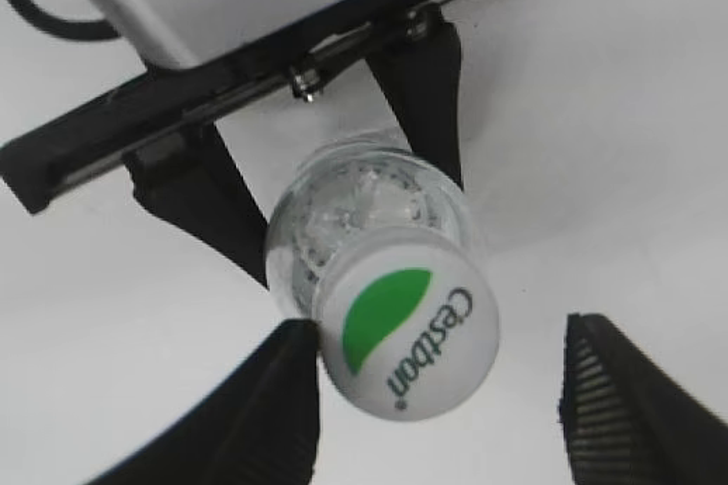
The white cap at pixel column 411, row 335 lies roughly 0.5 in from the fingertips.
